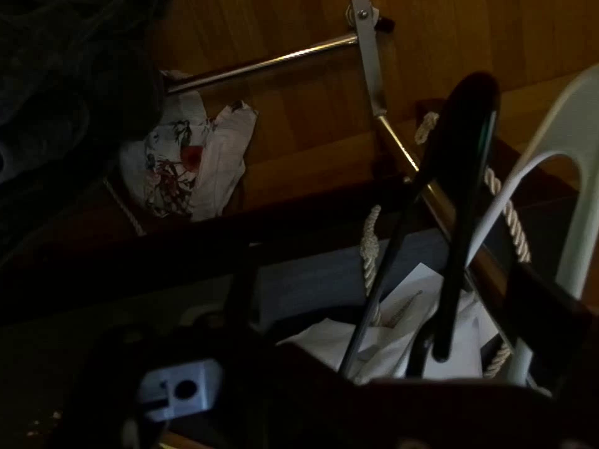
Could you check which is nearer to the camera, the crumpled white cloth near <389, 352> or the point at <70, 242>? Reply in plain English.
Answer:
That would be the crumpled white cloth near <389, 352>.
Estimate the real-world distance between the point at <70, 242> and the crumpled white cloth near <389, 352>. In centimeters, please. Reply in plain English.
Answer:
About 78.2 centimetres apart.
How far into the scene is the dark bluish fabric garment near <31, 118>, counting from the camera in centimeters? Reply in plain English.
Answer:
It's 48.1 centimetres away.
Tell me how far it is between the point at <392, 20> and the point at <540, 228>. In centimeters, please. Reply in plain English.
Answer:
Looks like 47.4 centimetres.
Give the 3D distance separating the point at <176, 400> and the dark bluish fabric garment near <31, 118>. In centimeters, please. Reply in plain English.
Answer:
My estimate is 47.2 centimetres.
